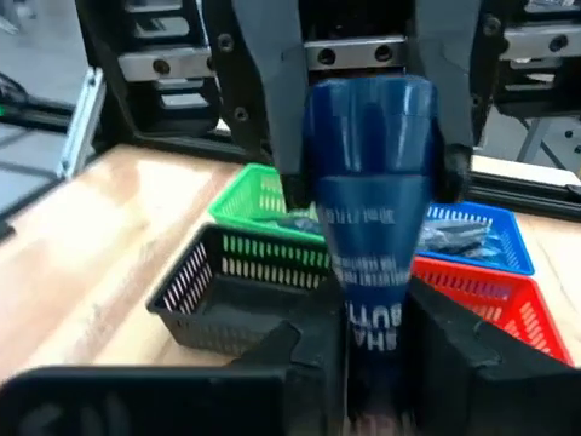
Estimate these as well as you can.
Q1. Let me know the depth of the spot at column 552, row 84. Round it. Tell me briefly.
A1. Roughly 0.13 m from the viewpoint.

Q2. Let me know the depth of the spot at column 241, row 162. Round it. Tell me briefly.
A2. Roughly 0.54 m from the viewpoint.

Q3. Let me know the depth of the spot at column 78, row 334. Round it. Tell me briefly.
A3. Roughly 0.31 m from the viewpoint.

